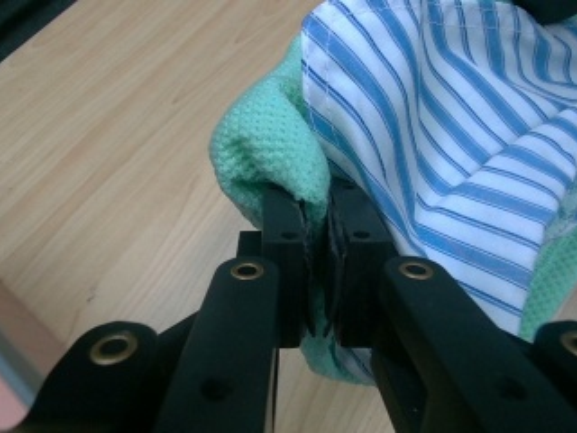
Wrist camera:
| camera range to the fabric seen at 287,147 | 9.2 cm |
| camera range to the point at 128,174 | 27.9 cm |
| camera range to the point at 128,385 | 5.2 cm |
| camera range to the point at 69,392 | 5.1 cm |
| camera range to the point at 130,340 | 6.0 cm |
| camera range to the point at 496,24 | 10.6 cm |
